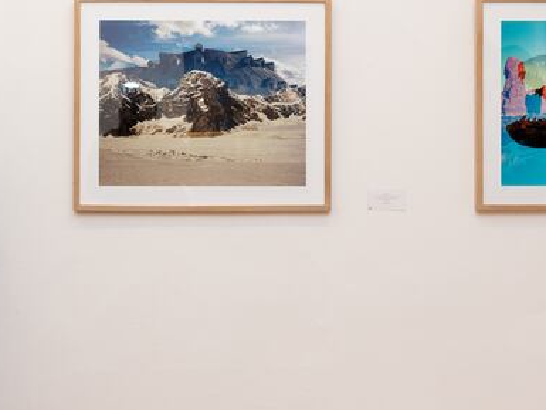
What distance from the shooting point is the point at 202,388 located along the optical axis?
92.0 inches

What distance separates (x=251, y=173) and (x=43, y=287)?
0.72 m

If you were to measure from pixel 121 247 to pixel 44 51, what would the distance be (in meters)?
0.64

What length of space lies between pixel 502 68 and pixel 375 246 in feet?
2.19

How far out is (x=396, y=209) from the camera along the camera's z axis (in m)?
2.42

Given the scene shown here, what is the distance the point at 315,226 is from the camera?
7.86 feet

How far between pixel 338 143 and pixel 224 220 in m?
0.42

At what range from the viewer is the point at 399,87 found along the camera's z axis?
8.04 feet

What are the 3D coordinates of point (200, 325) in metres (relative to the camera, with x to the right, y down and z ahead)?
(-0.22, 0.37, 2.35)

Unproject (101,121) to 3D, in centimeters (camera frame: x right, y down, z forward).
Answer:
(-52, -25, 234)

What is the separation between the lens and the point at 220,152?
2.38 metres

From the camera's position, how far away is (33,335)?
7.53 ft

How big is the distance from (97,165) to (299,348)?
83 centimetres

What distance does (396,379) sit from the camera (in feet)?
7.84

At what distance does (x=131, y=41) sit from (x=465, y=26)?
3.37 feet

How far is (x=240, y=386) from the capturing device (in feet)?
7.70

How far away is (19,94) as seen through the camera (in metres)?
2.34

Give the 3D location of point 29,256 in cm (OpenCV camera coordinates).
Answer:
(-74, 15, 231)
